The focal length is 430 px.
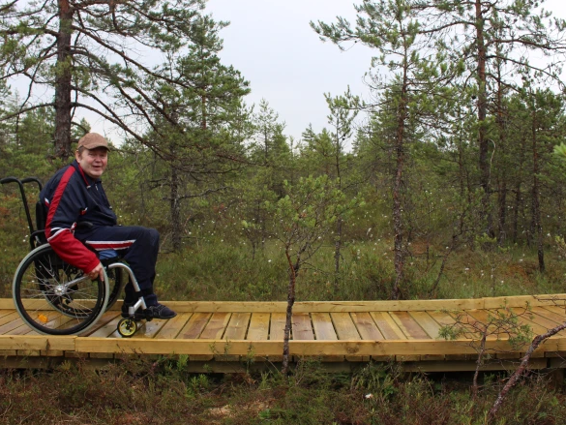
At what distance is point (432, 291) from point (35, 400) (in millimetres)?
4501

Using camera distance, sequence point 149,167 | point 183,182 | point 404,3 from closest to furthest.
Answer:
point 404,3
point 183,182
point 149,167

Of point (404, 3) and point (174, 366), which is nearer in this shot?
point (174, 366)

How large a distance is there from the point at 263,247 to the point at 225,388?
6.14m

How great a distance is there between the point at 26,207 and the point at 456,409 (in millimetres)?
3954

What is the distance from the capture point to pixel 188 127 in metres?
6.72

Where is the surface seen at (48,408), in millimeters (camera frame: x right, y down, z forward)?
(-1572, 1312, 2970)

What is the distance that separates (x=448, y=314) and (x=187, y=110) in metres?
4.68

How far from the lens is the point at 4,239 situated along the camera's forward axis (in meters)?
9.57

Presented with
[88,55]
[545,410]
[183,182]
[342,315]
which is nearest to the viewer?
[545,410]

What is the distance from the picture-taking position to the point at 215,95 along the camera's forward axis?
6.50 m

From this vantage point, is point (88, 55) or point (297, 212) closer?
point (297, 212)

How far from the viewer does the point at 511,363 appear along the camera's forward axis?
11.4 ft

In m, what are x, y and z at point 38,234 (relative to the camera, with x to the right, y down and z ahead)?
(-2.16, 0.20, 3.88)

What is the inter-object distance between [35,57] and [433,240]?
954cm

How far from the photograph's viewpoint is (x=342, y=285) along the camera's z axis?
6085mm

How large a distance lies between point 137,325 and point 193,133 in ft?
11.0

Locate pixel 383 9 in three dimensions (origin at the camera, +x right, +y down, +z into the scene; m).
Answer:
(2.04, -4.11, 8.63)

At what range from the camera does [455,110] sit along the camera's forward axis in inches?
207

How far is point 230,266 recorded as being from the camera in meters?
7.47

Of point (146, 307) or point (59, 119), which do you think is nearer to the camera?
point (146, 307)

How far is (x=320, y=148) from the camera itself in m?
7.30

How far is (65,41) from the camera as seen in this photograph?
270 inches
